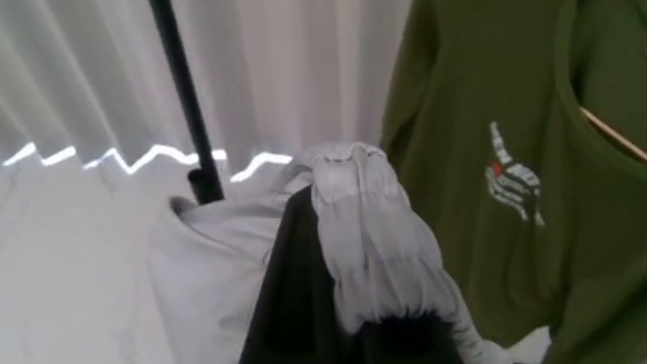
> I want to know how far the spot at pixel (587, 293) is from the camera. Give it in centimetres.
50.6 centimetres
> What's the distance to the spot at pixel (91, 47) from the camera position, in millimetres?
1371 millimetres
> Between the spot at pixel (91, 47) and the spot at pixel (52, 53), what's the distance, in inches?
4.9 inches
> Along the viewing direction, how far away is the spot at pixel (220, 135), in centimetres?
153.6 centimetres
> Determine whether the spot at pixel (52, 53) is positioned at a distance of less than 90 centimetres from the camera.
no
